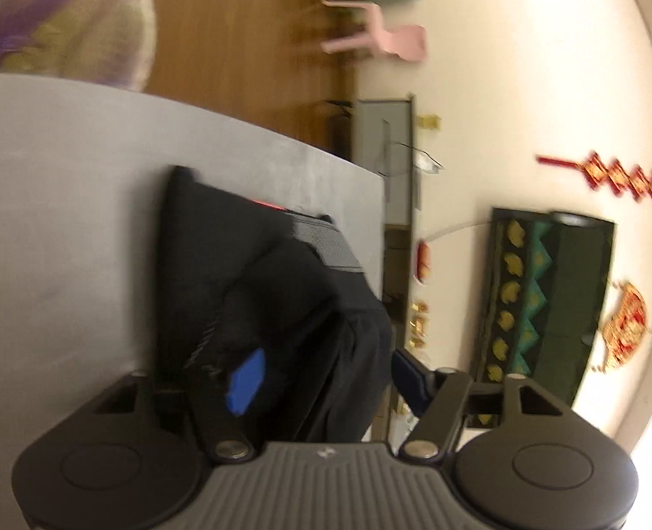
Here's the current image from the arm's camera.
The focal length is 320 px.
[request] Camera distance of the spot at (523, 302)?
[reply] roughly 157.9 centimeters
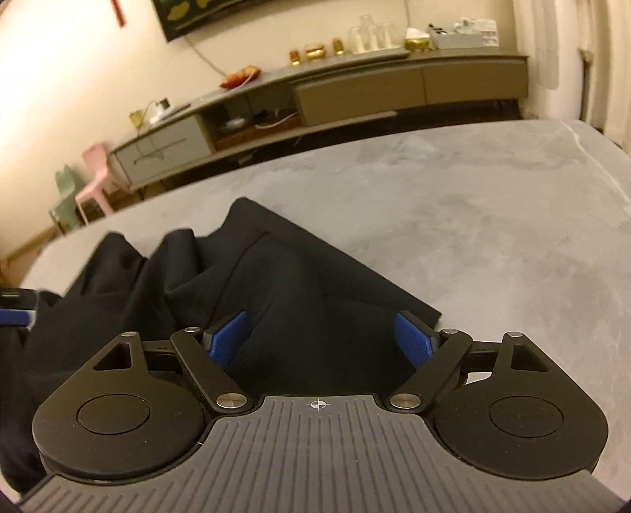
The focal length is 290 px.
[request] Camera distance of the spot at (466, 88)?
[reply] roughly 118.3 centimeters
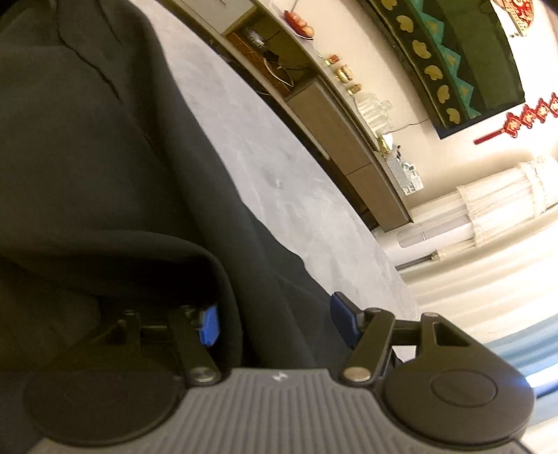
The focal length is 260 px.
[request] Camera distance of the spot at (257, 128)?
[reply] roughly 32.4 centimeters
